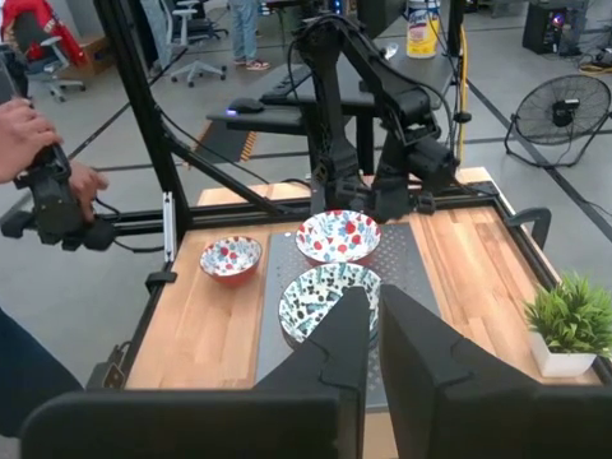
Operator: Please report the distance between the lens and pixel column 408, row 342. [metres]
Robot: ~0.074 metres
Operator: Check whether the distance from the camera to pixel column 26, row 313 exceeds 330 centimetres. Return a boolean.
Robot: False
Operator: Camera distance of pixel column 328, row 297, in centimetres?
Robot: ~49.6 centimetres
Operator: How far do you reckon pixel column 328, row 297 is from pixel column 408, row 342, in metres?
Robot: ~0.427 metres
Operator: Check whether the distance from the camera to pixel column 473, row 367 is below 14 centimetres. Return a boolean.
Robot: True
